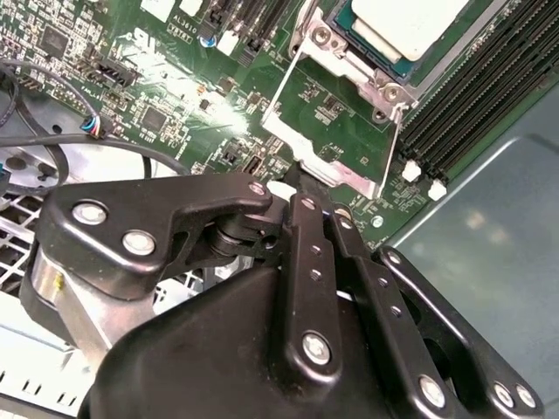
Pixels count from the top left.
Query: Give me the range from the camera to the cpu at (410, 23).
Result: 16 cm
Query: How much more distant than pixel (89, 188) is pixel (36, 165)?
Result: 15 cm
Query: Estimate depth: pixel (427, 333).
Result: 10 cm
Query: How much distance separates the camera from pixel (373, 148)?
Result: 20 cm
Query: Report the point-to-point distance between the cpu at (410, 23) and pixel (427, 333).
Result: 13 cm
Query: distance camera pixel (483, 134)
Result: 19 cm
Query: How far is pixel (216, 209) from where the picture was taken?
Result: 10 cm
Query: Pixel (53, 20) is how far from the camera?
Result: 17 cm
